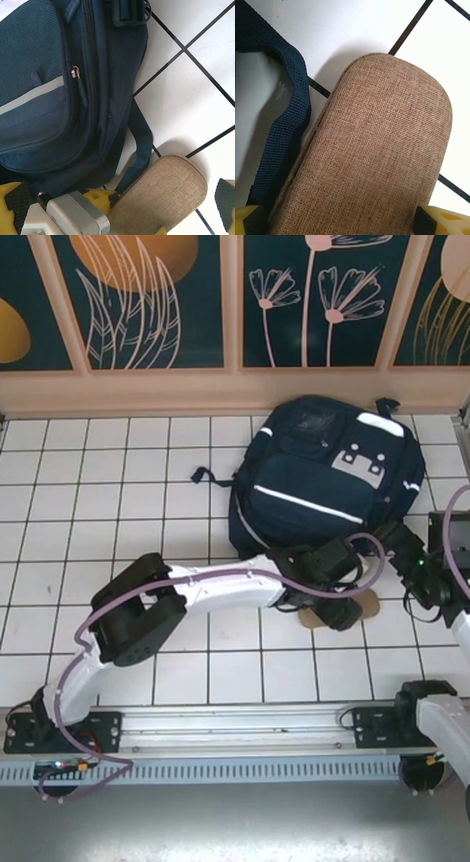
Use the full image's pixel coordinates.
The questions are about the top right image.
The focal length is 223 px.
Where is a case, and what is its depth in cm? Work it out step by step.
Location: (377, 157)
Opposite edges: (301, 153), (429, 200)
Apparent span = √((429 - 301)² + (200 - 153)²) = 136 px
True span ≈ 6.0 cm
Distance = focal length × true span / apparent span = 223 × 6.0 / 136 = 9.8 cm
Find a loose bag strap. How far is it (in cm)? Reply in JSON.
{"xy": [287, 129], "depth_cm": 10.7}
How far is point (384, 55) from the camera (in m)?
0.107
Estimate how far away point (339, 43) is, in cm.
12.9
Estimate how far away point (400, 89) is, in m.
0.099
